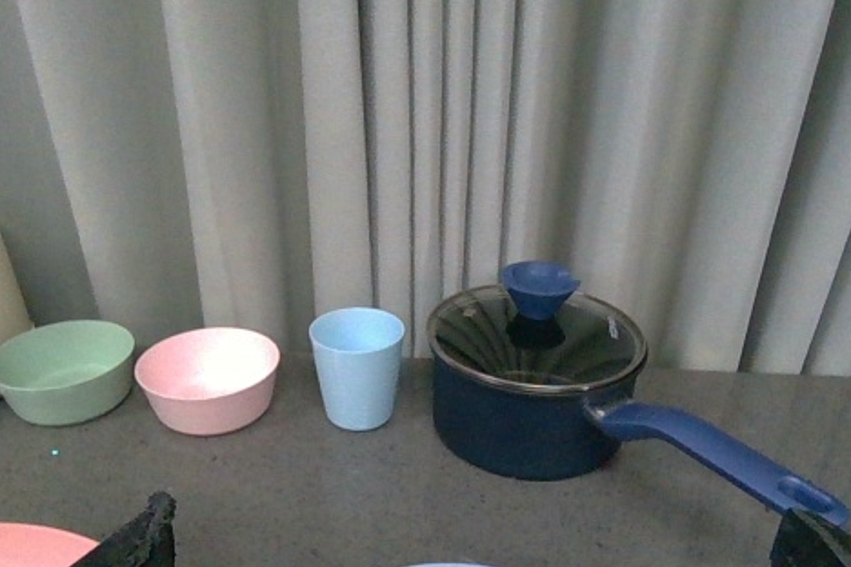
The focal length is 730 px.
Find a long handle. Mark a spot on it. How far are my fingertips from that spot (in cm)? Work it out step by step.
Where the fingertips would meet: pixel (464, 529), depth ≈ 10.0 cm
Long handle: pixel (628, 420), depth ≈ 47.2 cm
Ahead = object depth - fingertip depth = 47.2 - 10.0 = 37.2 cm
Right of the fingertips ≈ 13.6 cm
Down from the fingertips ≈ 1.3 cm
Distance = √(ahead² + right² + down²) = √(37.2² + 13.6² + 1.3²) = 39.6 cm
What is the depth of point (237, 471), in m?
0.548
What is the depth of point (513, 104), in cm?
57.7
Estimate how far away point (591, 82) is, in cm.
59.1
